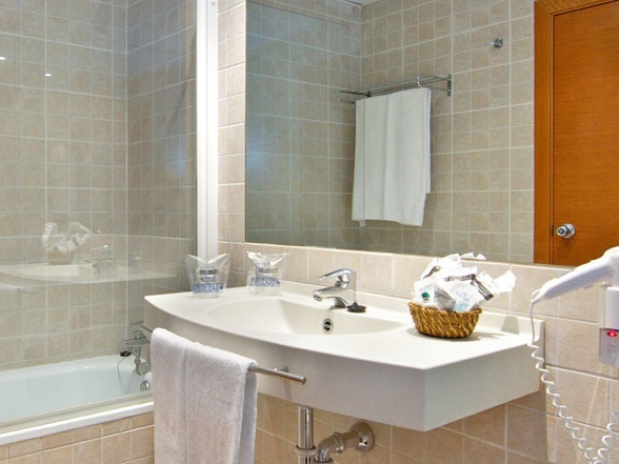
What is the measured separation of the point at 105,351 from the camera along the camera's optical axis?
6.33 ft

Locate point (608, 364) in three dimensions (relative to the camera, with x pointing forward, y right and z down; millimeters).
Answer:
(1100, 534, 242)

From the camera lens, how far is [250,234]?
2003 mm

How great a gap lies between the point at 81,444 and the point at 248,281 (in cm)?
76

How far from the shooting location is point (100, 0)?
190cm

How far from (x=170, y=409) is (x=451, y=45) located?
44.9 inches

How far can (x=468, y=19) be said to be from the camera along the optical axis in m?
1.40

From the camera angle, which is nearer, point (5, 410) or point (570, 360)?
point (570, 360)

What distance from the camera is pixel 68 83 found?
6.12 ft

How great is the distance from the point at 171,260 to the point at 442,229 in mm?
1069

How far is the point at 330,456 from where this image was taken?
4.77 feet

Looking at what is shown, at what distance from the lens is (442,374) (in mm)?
997

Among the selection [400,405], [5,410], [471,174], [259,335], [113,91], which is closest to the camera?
[400,405]

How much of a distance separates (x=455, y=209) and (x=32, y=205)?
1317mm

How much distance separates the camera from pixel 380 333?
50.6 inches

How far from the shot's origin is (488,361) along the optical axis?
1.11 m

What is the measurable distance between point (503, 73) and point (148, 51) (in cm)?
127

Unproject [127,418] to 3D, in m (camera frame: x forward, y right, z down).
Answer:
(1.84, -0.62, 0.64)

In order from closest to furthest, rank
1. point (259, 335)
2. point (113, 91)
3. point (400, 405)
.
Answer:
point (400, 405) → point (259, 335) → point (113, 91)

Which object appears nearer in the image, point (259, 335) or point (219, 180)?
point (259, 335)

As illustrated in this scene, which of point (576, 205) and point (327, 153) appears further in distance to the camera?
point (327, 153)

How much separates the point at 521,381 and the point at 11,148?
1.63 m

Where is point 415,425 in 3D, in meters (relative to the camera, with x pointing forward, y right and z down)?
(0.98, 0.17, 0.33)
